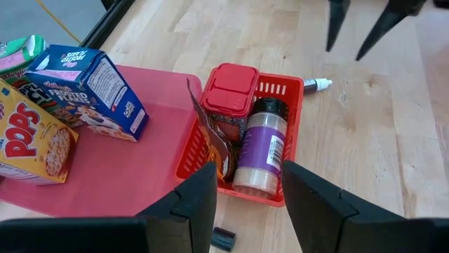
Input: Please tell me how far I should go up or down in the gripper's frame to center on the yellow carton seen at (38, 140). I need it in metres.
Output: down 0.045
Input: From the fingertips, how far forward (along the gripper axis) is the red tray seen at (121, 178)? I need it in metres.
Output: 0.153
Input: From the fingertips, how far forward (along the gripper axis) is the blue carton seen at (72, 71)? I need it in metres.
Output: 0.126
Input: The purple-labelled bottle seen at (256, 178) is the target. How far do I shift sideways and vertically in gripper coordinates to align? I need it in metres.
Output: right 0.019, then down 0.068
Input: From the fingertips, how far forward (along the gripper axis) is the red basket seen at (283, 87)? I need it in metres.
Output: 0.183
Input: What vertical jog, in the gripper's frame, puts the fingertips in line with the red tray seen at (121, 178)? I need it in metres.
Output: down 0.103
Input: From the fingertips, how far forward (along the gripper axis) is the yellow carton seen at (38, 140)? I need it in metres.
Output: 0.141
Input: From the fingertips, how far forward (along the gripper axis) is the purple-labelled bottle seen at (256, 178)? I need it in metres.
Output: 0.098
